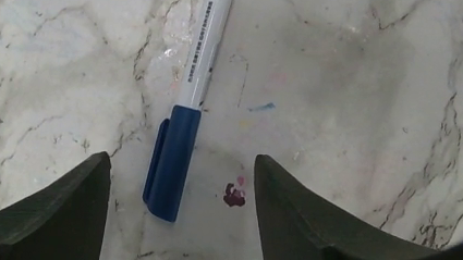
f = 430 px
**Question:** real length of the blue cap at pixel <169, 165>? Measure in cm. A rough figure will do.
**Answer:** 4

**Question:** Estimate the distance from the camera to the dark red stain at pixel <234, 197>. Measure in cm. A rough figure will do.
**Answer:** 17

